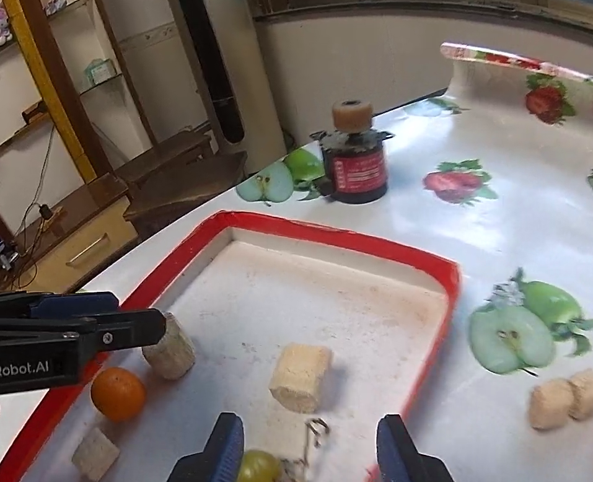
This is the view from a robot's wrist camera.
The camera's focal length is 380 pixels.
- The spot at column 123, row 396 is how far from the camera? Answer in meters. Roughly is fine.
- That's 0.20 meters.
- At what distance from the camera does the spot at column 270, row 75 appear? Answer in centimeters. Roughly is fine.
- I'd estimate 206 centimeters.
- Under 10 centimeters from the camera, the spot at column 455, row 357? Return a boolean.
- False
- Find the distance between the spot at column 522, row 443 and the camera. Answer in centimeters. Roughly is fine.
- That's 15 centimeters.
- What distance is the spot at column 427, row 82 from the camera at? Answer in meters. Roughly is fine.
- Roughly 1.39 meters.
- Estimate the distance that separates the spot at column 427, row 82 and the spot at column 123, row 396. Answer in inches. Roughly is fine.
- Somewhere around 60 inches.
